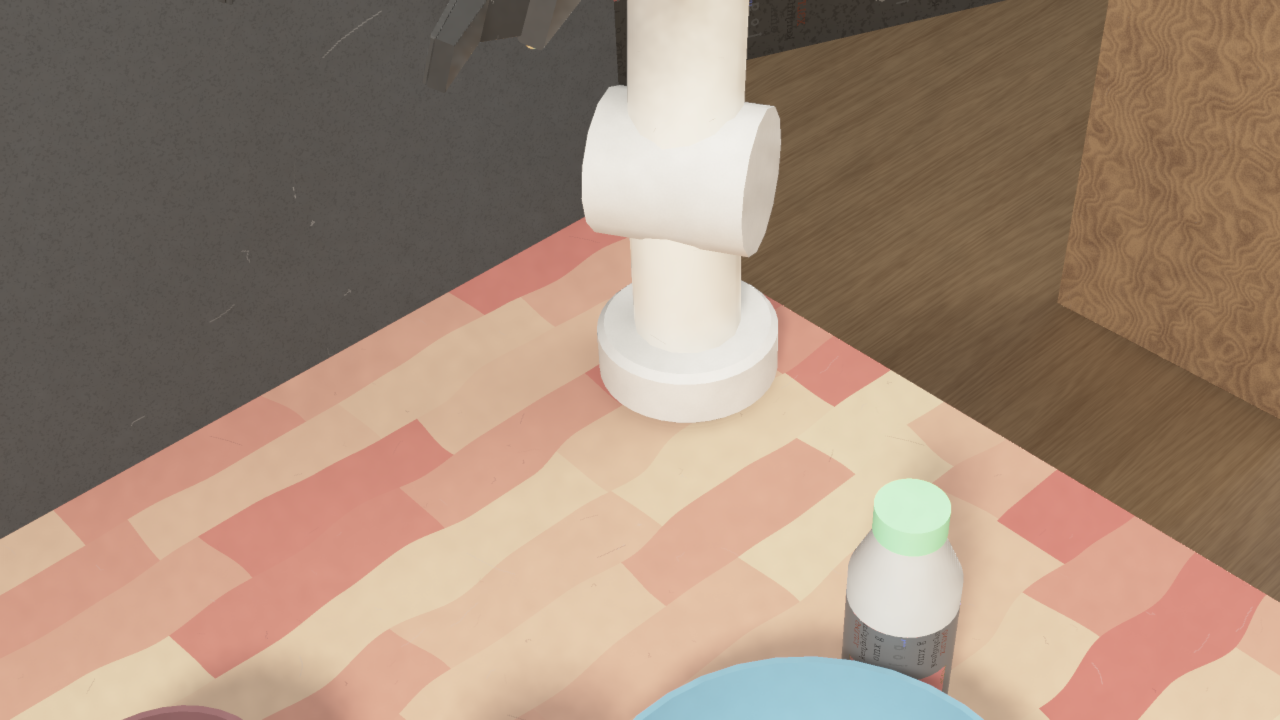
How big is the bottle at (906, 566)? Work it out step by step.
Actual size ≈ 8.1 cm
Edges: (893, 669), (918, 479)
Size in the image = √((918 − 893)² + (669 − 479)²) = 192 px
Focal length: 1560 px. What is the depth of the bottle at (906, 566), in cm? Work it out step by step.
Distance from the camera = focal length × actual size ÷ size in the image = 1560 × 8.1 ÷ 192 = 65.8 cm
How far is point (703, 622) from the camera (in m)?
0.73
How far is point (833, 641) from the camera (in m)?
0.72
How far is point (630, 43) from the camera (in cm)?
74.4
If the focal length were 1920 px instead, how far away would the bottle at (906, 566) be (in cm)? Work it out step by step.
Distance from the camera = focal length × actual size ÷ size in the image = 1920 × 8.1 ÷ 192 = 81.0 cm
